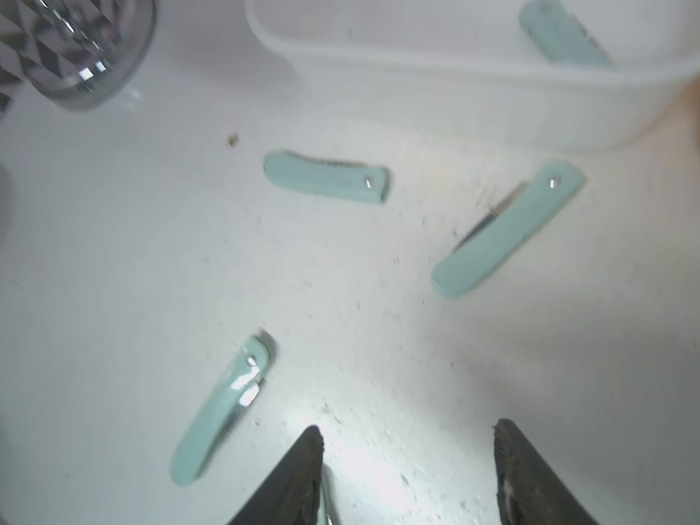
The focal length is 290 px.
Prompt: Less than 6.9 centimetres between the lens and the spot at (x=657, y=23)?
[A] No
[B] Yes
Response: A

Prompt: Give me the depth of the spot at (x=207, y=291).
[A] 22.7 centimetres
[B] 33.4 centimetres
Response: A

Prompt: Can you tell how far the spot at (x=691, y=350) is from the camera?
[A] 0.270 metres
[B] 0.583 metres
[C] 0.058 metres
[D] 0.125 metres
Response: D

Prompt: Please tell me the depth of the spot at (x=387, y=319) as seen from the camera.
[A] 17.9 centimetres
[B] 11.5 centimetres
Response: A

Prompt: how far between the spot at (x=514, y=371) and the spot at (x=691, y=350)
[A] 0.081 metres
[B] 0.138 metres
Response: A

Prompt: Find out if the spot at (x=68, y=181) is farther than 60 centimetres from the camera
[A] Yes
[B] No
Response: B

